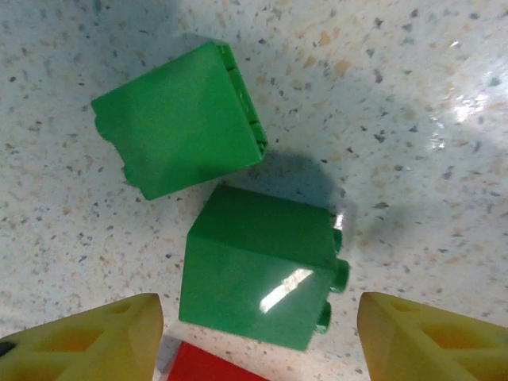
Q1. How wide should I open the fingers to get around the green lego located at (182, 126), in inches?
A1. 1.6 inches.

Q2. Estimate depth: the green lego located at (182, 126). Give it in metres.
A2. 0.081 metres.

